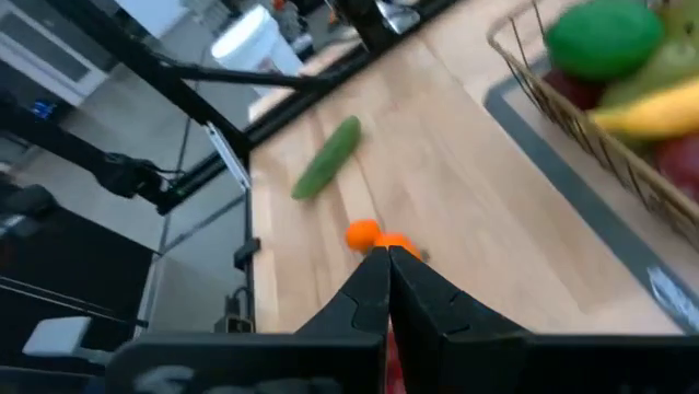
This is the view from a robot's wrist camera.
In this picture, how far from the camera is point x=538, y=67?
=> About 467 mm
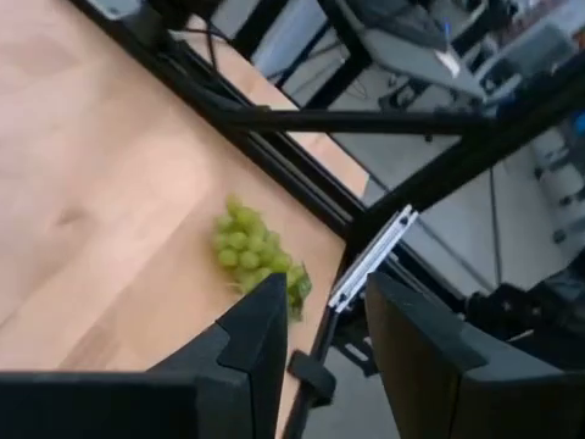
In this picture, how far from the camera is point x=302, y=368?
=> About 386 mm
